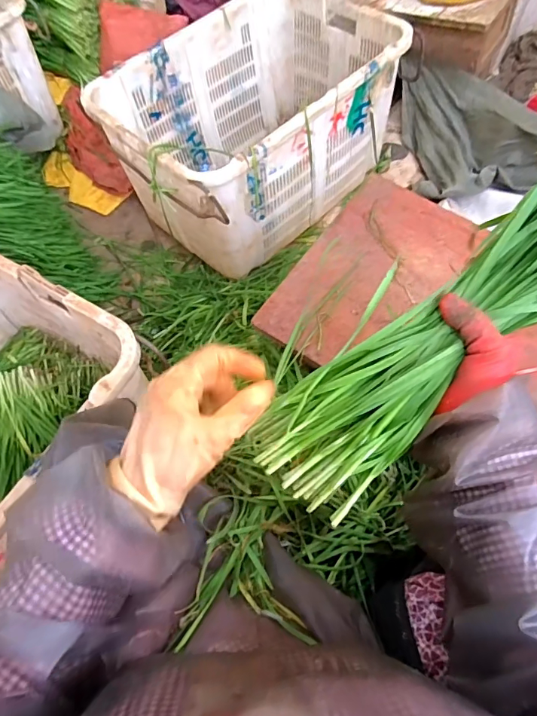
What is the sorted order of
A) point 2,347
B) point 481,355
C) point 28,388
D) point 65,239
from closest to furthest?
point 481,355 → point 28,388 → point 2,347 → point 65,239

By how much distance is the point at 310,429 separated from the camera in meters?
0.376

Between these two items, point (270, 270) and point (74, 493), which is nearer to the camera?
point (74, 493)

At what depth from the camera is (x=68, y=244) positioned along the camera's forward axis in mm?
1139

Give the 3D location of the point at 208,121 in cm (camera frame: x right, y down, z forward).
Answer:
(-17.4, -68.7, 134.1)

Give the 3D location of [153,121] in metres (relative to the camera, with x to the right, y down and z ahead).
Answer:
(-0.299, -0.613, 1.203)

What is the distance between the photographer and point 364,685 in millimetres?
281

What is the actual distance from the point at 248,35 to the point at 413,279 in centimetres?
99.1

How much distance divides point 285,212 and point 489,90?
2.325 ft

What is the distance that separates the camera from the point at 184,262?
125.5cm

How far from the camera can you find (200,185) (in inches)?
34.11

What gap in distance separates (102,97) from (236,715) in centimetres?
122.1

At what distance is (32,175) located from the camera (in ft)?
4.318

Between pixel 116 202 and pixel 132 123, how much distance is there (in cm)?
25.5

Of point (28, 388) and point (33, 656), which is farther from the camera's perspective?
point (28, 388)

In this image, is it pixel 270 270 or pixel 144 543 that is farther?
pixel 270 270

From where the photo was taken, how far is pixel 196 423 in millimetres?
307

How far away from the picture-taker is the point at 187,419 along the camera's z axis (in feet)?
1.006

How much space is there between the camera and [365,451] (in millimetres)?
365

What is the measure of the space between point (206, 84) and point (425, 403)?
124.3 cm

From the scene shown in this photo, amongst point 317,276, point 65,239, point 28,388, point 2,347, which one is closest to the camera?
point 317,276

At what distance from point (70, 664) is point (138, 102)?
121.7cm

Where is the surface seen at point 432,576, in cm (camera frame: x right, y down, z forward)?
(17.5, 23.3, 44.5)
